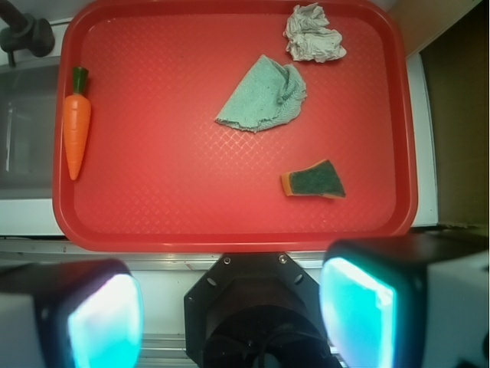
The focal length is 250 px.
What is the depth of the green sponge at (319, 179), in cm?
25.9
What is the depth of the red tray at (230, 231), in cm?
28.5
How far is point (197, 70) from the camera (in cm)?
29.1
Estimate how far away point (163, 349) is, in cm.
27.7
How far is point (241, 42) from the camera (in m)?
0.29
